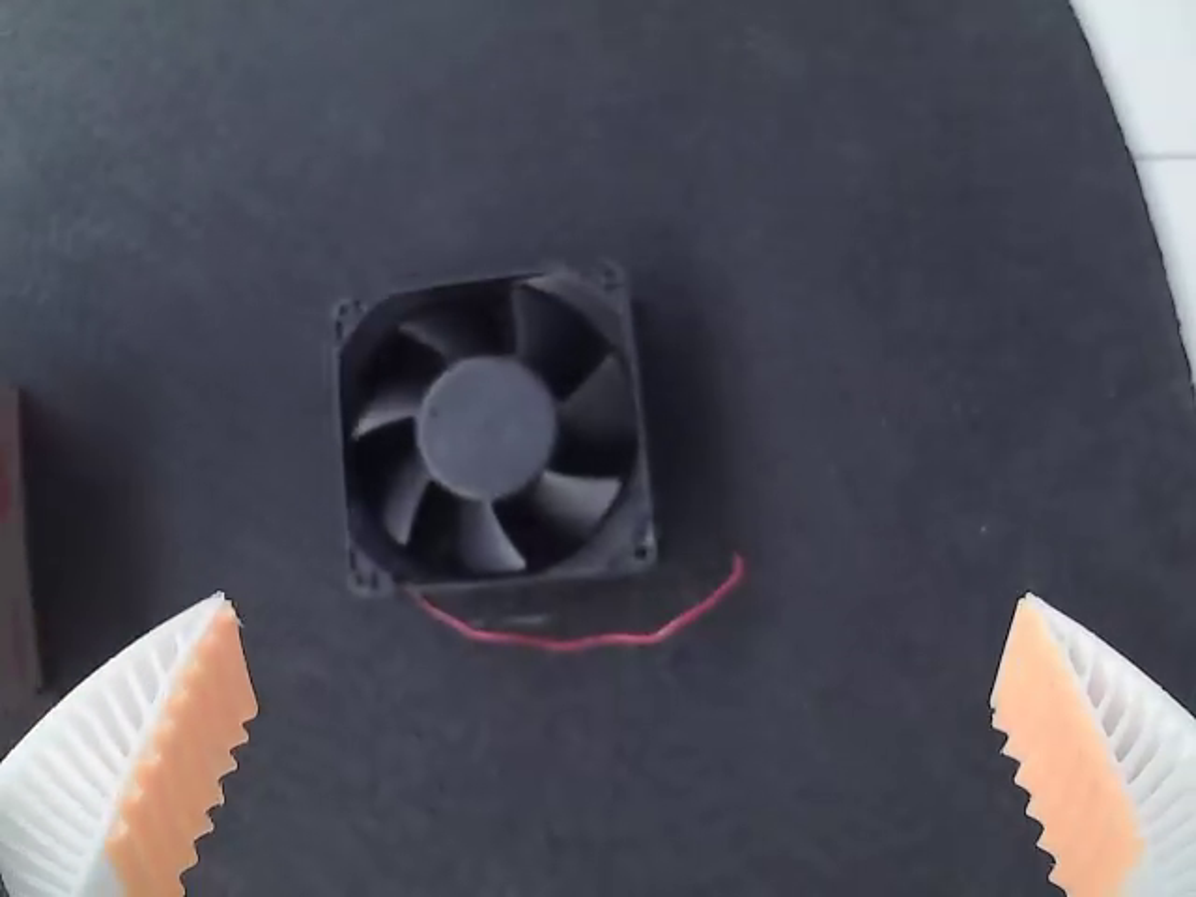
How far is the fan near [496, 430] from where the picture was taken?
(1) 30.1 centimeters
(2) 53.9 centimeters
1
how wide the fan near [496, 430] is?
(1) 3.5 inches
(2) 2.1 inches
1
